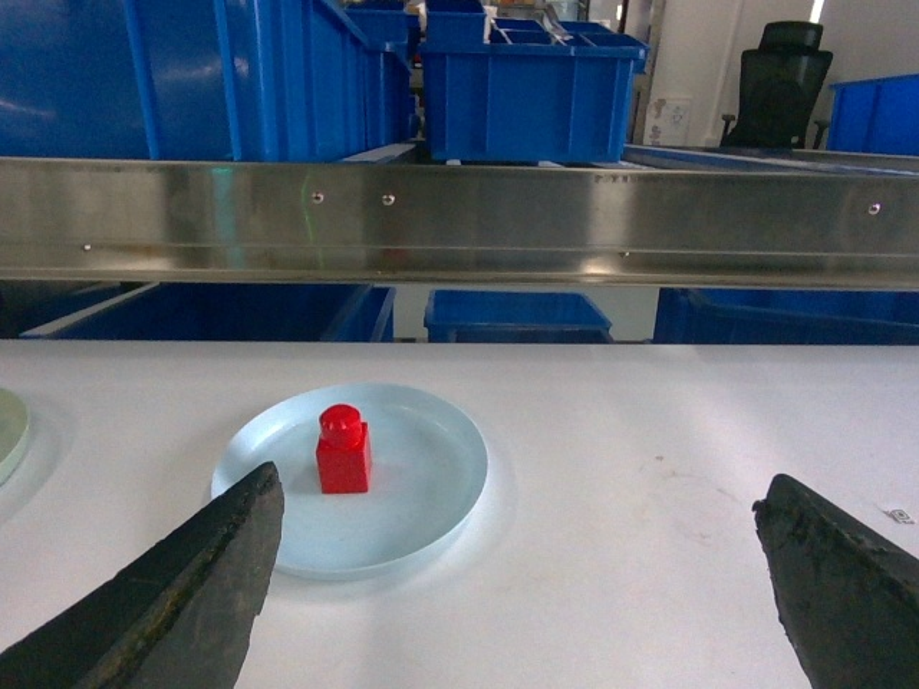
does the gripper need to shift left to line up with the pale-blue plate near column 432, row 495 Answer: Yep.
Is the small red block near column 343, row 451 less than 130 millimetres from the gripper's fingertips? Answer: Nope.
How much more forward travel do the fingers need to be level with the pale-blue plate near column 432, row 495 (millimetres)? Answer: Approximately 208 millimetres.
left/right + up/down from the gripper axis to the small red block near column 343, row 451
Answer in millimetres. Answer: Left: 94 millimetres / down: 165 millimetres.
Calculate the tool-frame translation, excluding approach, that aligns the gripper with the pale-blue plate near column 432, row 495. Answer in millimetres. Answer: Left: 39 millimetres / down: 204 millimetres.
